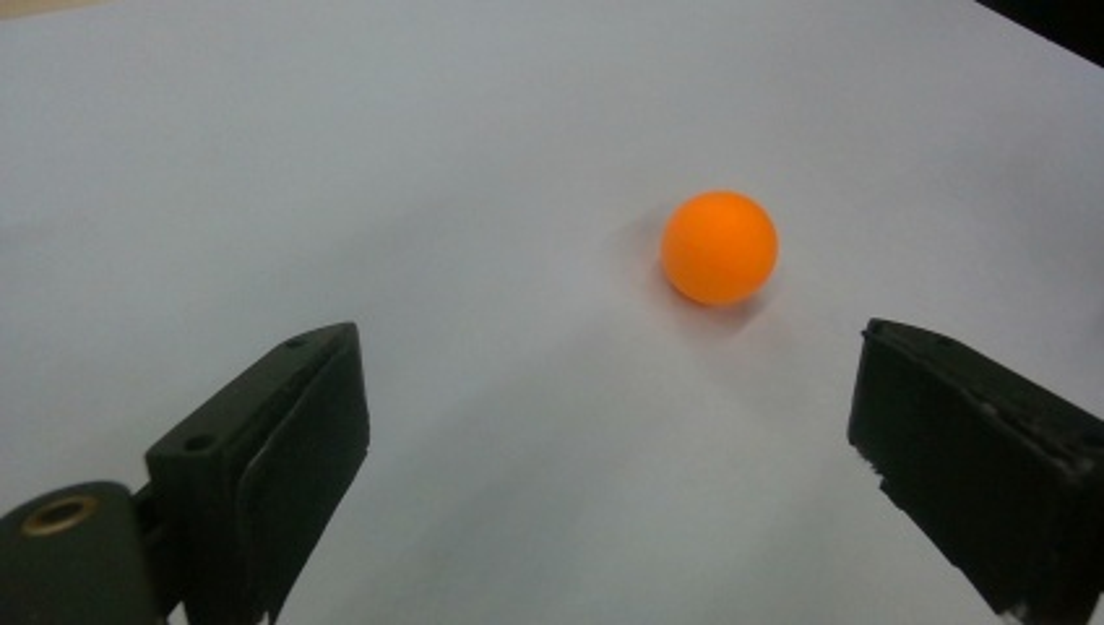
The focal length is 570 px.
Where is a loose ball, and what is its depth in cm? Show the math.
Location: (719, 246)
Endpoints: (660, 250), (779, 250)
Size in pixels = 779 - 660 = 119 px
Actual size ≈ 4.0 cm
Depth = focal length * actual size / size in pixels = 570 * 4.0 / 119 = 19.2 cm
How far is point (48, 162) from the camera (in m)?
0.201
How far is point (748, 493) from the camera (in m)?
0.172
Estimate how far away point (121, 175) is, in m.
0.203
